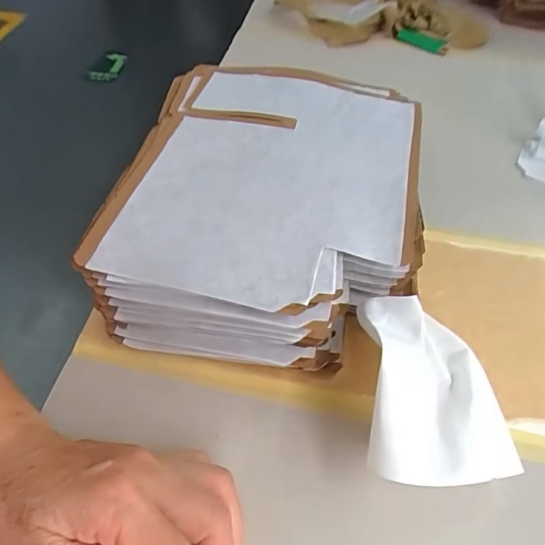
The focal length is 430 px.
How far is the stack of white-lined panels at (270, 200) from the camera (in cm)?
34.4
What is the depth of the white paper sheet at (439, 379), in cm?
24.6
